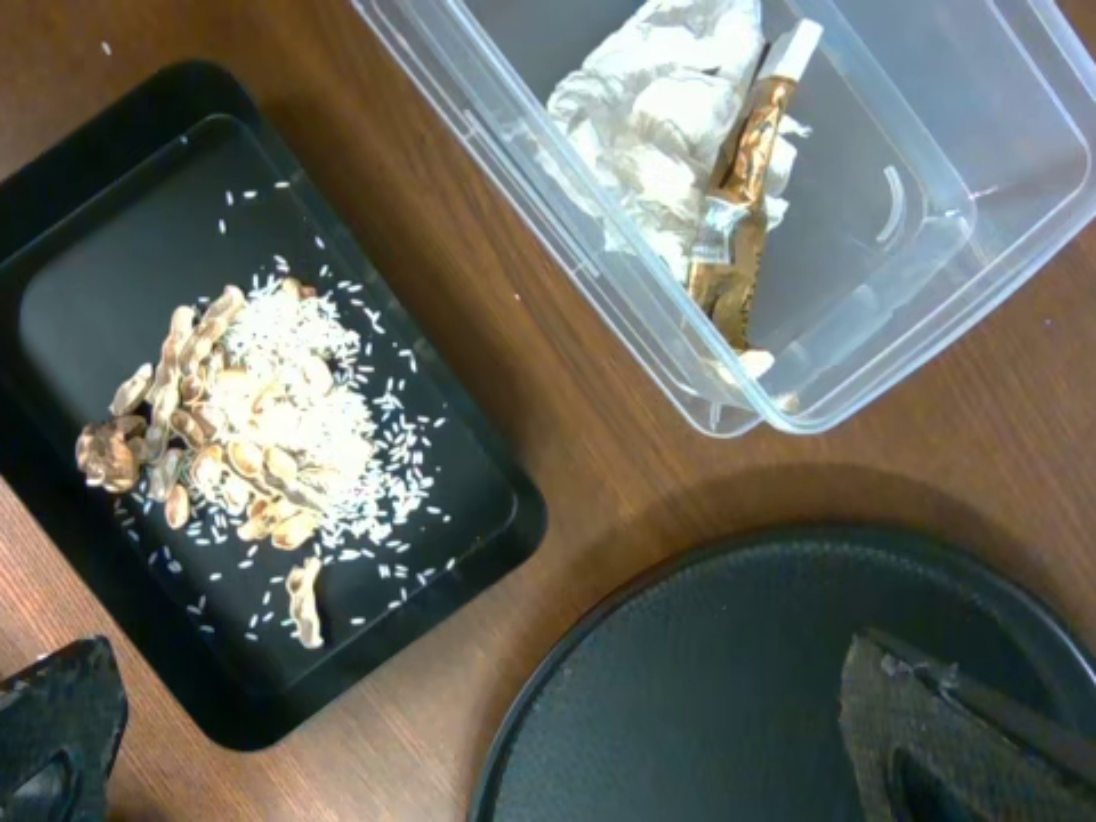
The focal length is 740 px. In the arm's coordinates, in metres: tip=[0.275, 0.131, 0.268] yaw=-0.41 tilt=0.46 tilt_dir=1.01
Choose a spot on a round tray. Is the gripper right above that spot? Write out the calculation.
Round tray: at (672, 718)
Where the gripper would land: (439, 474)
Offset right in the picture ~ 0.123 m
Offset up in the picture ~ -0.127 m
Picture right, in the arm's axes = (cos(yaw), sin(yaw)) = (cos(-0.41), sin(-0.41)) = (0.917, -0.399)
Picture up, in the arm's axes = (-sin(yaw), cos(yaw)) = (0.399, 0.917)
Move = offset right * picture right + offset up * picture up = 0.123 * (0.917, -0.399) + (-0.127) * (0.399, 0.917) = (0.062, -0.166) m
New position = tip + move = (0.275, 0.131) + (0.062, -0.166) = (0.337, -0.035) m
Length of the move = sqrt(0.062**2 + (-0.166)**2) = 0.177 m
Lined up (within 0.02 m)? 0.177 >= 0.02, so no
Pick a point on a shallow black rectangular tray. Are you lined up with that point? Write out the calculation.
Shallow black rectangular tray: at (33, 295)
Where the gripper would land: (439, 474)
Offset right in the picture ~ -0.199 m
Offset up in the picture ~ 0.086 m
Picture right, in the arm's axes = (cos(yaw), sin(yaw)) = (cos(-0.41), sin(-0.41)) = (0.917, -0.399)
Picture up, in the arm's axes = (-sin(yaw), cos(yaw)) = (0.399, 0.917)
Move = offset right * picture right + offset up * picture up = -0.199 * (0.917, -0.399) + 0.086 * (0.399, 0.917) = (-0.148, 0.158) m
New position = tip + move = (0.275, 0.131) + (-0.148, 0.158) = (0.127, 0.289) m
Length of the move = sqrt((-0.148)**2 + 0.158**2) = 0.216 m
Lined up (within 0.02 m)? 0.216 >= 0.02, so no
